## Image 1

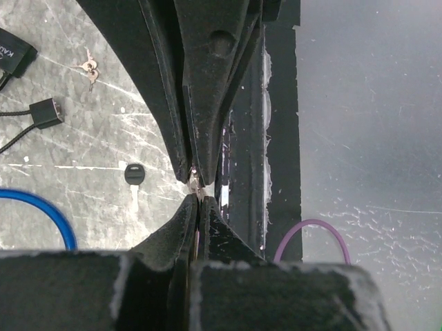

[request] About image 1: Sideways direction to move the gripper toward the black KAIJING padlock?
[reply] Left.
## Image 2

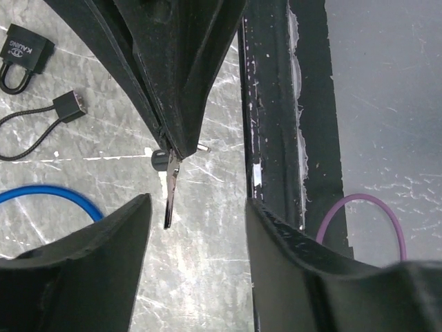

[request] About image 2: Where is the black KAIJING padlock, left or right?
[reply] Left.
